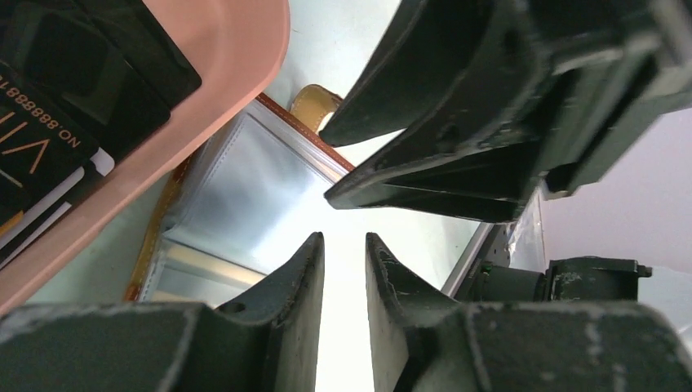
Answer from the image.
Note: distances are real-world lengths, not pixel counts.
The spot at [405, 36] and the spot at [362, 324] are 7.5 in apart.
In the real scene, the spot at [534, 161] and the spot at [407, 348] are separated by 2.9 in, point to point.
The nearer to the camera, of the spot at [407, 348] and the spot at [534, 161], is the spot at [407, 348].
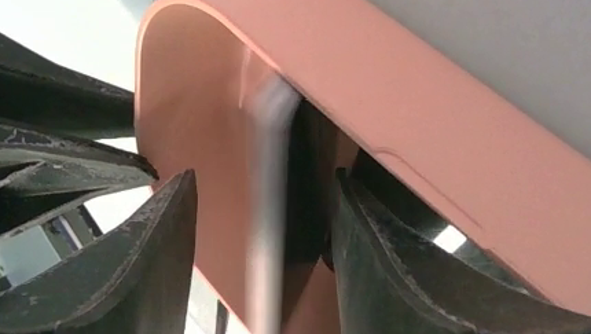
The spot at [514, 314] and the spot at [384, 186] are 3.0 in apart.
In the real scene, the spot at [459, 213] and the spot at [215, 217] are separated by 4.3 in, point to point.
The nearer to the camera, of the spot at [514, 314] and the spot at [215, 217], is the spot at [514, 314].
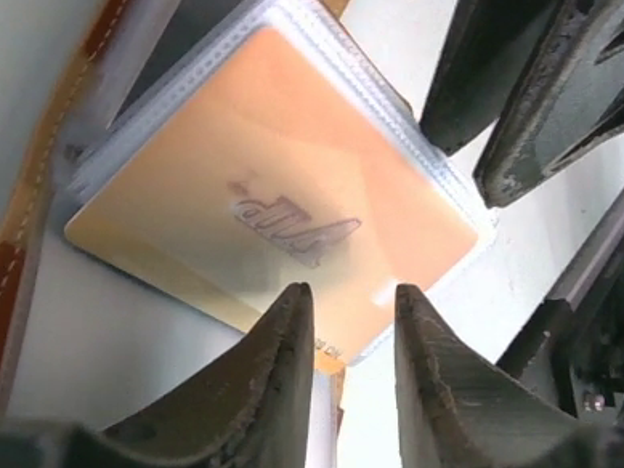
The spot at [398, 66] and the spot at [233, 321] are 4.5 in apart.
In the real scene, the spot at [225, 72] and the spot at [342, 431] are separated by 4.9 in, point to point.
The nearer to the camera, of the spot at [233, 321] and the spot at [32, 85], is the spot at [32, 85].
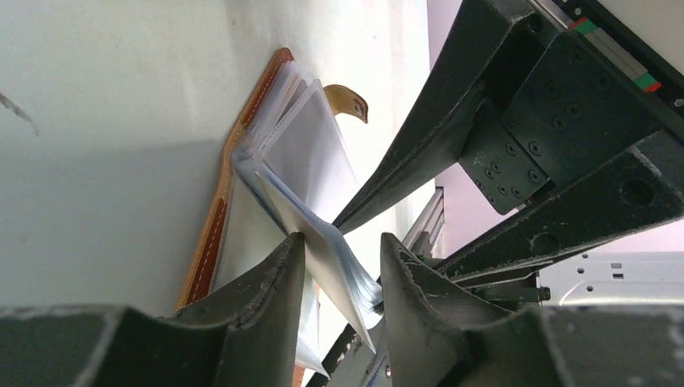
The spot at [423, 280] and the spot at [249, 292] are 1.7 in apart.
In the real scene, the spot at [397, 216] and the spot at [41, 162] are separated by 13.9 in, point to point.
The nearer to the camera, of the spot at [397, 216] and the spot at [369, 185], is the spot at [369, 185].
